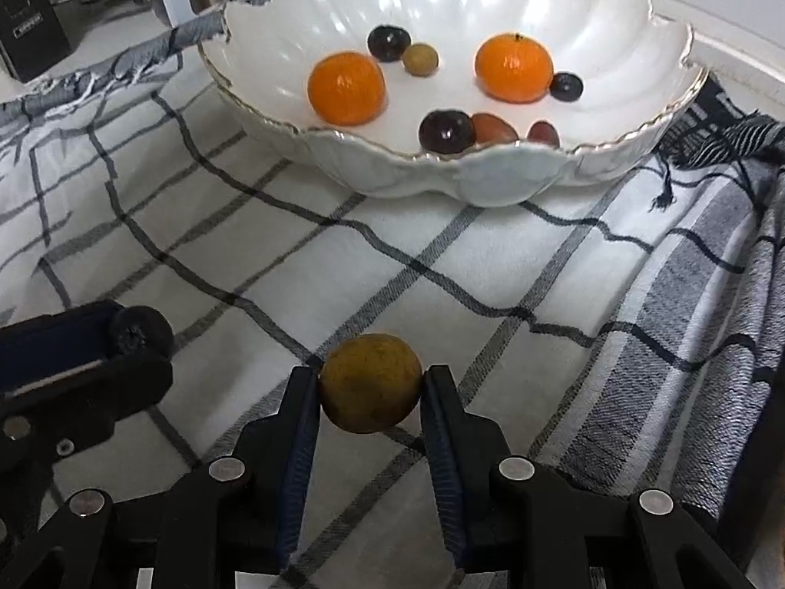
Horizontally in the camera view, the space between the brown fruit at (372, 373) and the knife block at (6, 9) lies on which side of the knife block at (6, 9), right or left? right
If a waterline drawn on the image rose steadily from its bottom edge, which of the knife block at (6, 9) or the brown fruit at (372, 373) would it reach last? the knife block
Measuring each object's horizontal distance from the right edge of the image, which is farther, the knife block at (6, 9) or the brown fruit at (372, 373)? the knife block
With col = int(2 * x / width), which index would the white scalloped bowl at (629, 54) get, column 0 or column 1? column 1
